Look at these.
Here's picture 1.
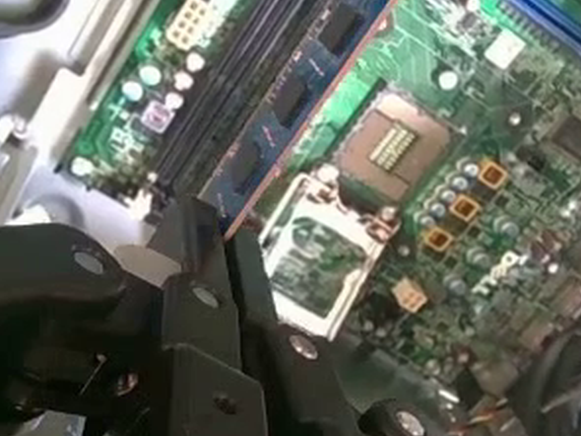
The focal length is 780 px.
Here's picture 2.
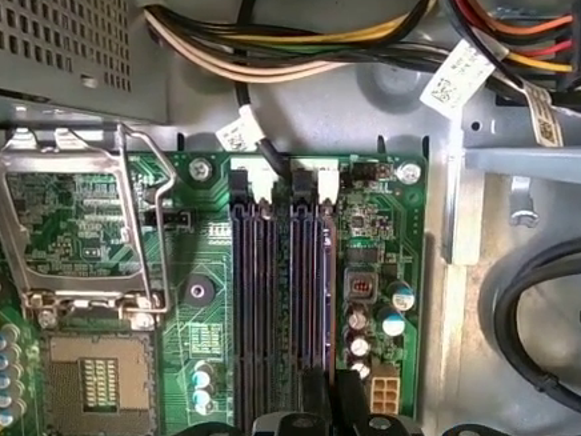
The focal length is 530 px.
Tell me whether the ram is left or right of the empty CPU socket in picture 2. right
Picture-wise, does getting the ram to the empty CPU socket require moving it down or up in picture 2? down
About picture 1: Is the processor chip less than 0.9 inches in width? no
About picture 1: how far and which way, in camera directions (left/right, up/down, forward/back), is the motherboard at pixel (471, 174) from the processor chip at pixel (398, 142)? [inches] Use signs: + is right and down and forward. (1.3, 0.5, 0.0)
